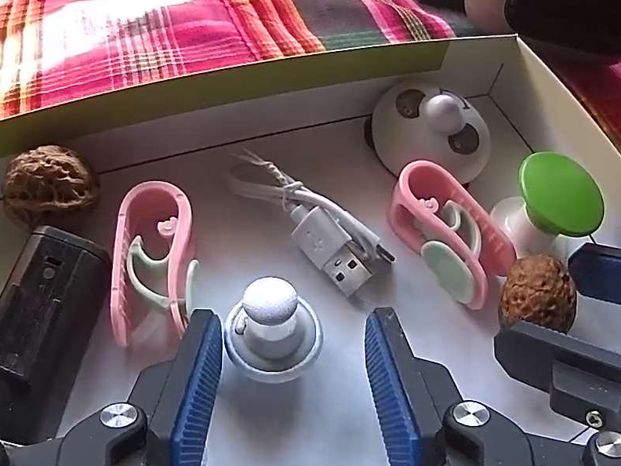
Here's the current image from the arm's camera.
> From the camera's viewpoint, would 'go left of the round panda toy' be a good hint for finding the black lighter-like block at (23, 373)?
yes
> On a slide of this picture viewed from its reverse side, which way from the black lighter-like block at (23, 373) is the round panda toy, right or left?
left
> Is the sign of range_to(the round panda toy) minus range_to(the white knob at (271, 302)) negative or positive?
positive
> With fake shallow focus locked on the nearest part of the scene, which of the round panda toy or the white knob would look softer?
the round panda toy
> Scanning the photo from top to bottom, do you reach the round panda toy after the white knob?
no
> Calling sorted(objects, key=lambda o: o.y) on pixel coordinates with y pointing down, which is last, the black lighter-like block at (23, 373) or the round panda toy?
the black lighter-like block
